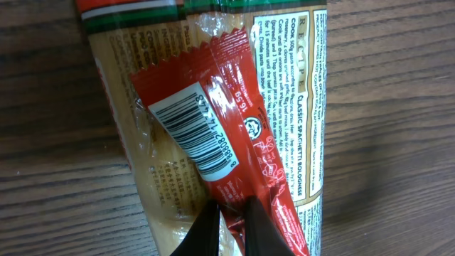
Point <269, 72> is 35mm above the work surface.
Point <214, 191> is 34mm above the work surface.
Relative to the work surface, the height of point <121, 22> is 29mm.
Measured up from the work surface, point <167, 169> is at 29mm.
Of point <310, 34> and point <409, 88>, point <310, 34> is higher.
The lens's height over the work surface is 103mm.
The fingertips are 27mm off the work surface.
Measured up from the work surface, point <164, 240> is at 24mm.
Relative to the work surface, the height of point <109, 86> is 23mm.
